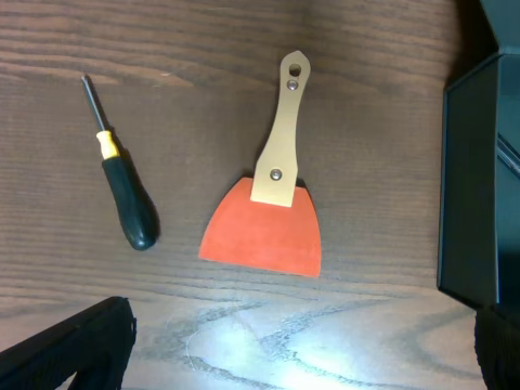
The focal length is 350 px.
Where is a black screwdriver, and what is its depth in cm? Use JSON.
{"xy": [134, 209], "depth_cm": 27.0}
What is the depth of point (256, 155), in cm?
29.8
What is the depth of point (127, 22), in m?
0.292
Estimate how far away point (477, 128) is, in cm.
25.8
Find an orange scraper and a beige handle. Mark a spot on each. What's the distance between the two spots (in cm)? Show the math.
Orange scraper: pixel (262, 231), depth ≈ 28.2 cm
Beige handle: pixel (276, 164), depth ≈ 28.4 cm
Offset in the image plane ≈ 5.5 cm
Depth offset = 28.4 − 28.2 = 0.2 cm
Total distance = √(offset in the image plane² + depth offset²) = √(5.5² + 0.2²) = 5.5 cm
